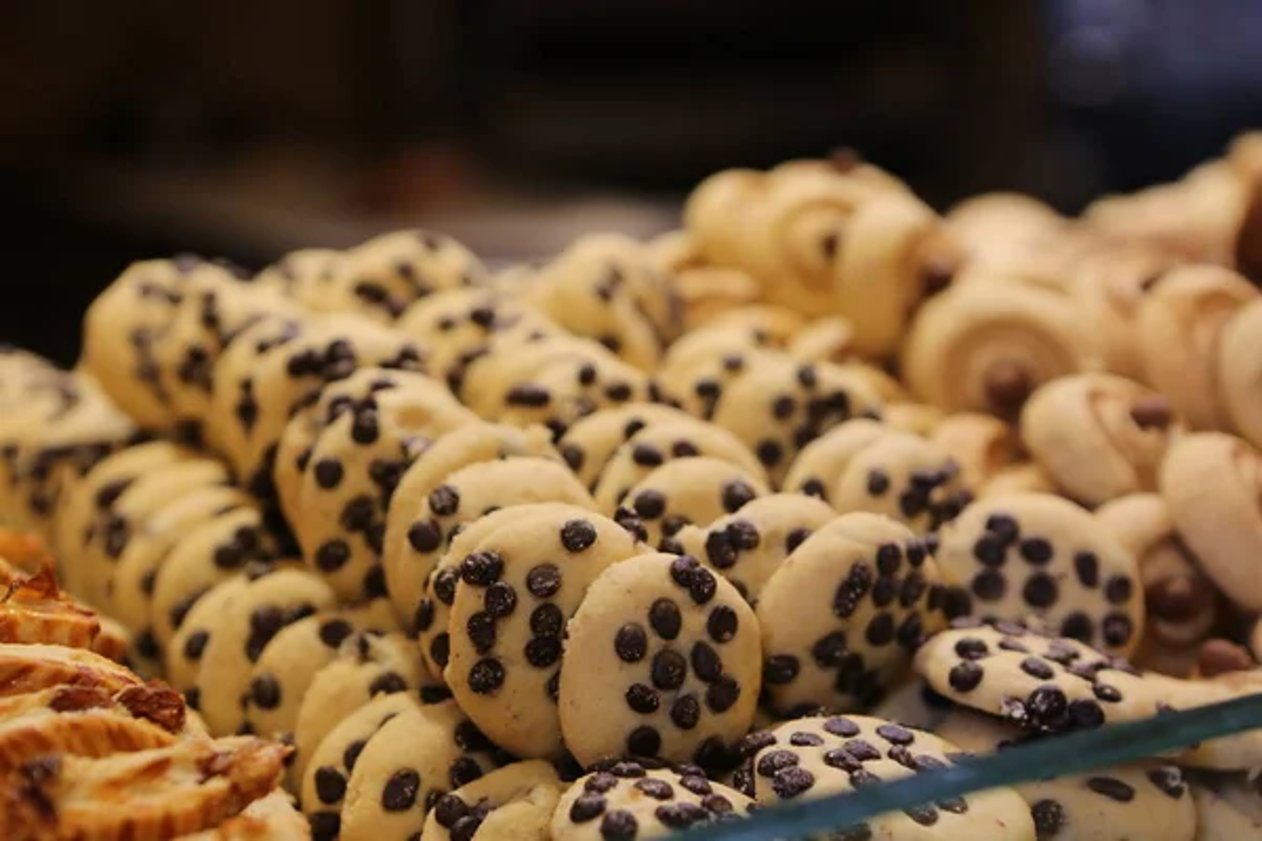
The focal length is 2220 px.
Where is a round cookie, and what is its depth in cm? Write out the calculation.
Location: (524, 621)
Edge pixels: (489, 734), (562, 507)
Size in pixels = √((562 - 489)² + (734 - 507)²) = 238 px
Real size ≈ 5.2 cm
Distance from the camera = focal length × real size / size in pixels = 2220 × 5.2 / 238 = 48.5 cm
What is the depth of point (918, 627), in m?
0.52
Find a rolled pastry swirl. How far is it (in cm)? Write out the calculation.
Location: (993, 345)
Edge pixels: (903, 362), (1084, 329)
Size in pixels = √((1084 - 903)² + (362 - 329)²) = 184 px
Real size ≈ 5.6 cm
Distance from the camera = focal length × real size / size in pixels = 2220 × 5.6 / 184 = 67.6 cm
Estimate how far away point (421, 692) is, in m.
0.52
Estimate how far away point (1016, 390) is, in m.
0.66
